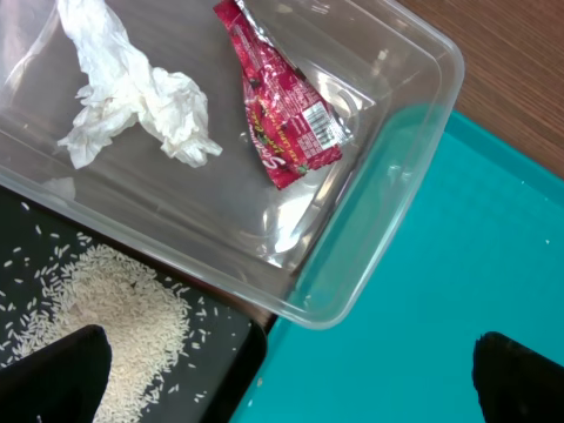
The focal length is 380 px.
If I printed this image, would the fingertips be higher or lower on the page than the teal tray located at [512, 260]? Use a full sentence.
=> In the image, the fingertips appear lower than the teal tray located at [512, 260].
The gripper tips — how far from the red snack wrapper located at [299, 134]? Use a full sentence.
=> From the end effector fingertips to the red snack wrapper located at [299, 134] it is 212 mm.
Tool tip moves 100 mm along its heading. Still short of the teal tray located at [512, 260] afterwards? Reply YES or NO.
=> YES
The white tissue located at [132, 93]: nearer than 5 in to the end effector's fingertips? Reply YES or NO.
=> NO
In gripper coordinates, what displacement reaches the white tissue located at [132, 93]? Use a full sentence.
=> Using the gripper's own axes, the move from the fingertips to the white tissue located at [132, 93] is 102 mm to the left, 34 mm up and 179 mm forward.
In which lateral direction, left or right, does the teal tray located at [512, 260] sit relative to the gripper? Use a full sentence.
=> With the gripper as reference, the teal tray located at [512, 260] sits to the right.
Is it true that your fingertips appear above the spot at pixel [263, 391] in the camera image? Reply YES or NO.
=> YES.
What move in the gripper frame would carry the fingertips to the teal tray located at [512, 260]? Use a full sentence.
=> Measured from the fingertips in the gripper's frame, the teal tray located at [512, 260] lies 203 mm to the right, 122 mm down and 226 mm forward.
